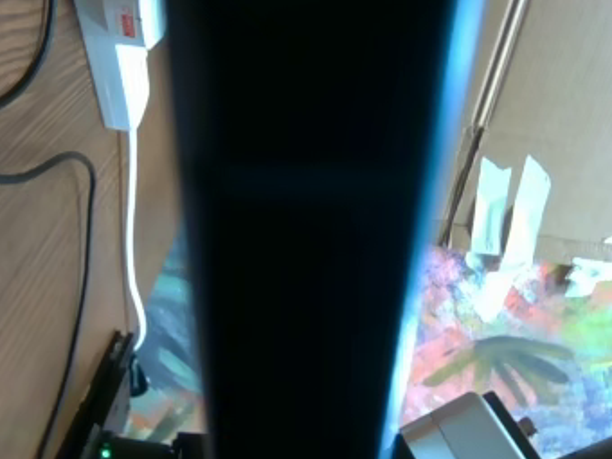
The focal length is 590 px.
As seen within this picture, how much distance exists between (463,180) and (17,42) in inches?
30.67

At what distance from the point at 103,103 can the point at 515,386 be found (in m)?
1.067

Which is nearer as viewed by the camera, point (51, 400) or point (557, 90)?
point (51, 400)

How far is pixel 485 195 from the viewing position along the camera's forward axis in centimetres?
98.5

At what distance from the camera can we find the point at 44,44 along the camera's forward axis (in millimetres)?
342

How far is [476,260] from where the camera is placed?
1056 millimetres

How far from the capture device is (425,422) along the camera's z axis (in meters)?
0.151

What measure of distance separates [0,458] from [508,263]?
89.6 centimetres

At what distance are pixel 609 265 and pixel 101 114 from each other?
931mm

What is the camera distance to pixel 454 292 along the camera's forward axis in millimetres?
1099

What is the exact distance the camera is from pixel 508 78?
881 mm

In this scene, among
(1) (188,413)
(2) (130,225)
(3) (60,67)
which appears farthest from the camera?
(1) (188,413)

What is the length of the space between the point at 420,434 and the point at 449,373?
1127 mm

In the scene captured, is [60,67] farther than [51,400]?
No

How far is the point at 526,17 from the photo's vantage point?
0.834m

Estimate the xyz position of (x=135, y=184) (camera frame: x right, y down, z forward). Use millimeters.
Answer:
(-171, -45, 585)

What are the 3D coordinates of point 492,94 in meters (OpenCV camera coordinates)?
(0.280, -0.203, 0.895)

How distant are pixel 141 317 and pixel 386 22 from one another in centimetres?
63.7

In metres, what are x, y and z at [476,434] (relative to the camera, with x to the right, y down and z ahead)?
(0.042, 0.051, 0.145)

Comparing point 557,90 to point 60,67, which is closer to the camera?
point 60,67

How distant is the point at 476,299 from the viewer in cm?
110.5

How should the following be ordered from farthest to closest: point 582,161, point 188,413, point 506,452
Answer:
point 188,413 > point 582,161 > point 506,452

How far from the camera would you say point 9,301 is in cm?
34.9
